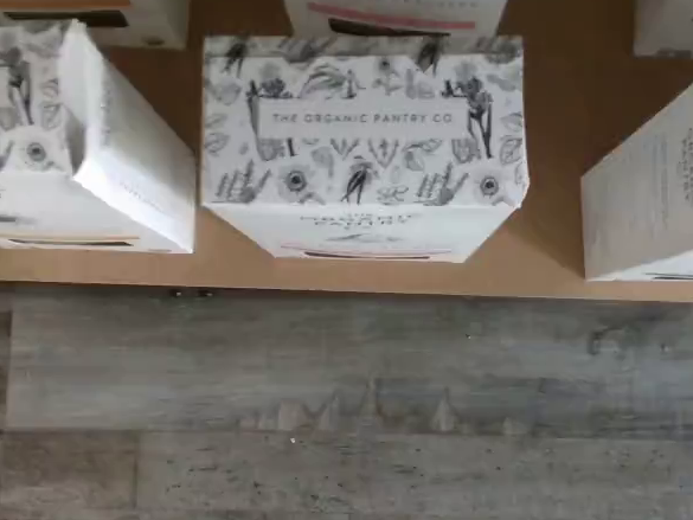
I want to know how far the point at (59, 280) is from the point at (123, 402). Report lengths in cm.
10.6 cm
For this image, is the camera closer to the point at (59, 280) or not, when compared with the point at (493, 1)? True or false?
False
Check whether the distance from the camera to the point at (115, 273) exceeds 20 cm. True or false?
True
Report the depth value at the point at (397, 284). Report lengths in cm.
44.5 cm
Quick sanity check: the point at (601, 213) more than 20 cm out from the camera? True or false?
True
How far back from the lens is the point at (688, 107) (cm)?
28.0 cm
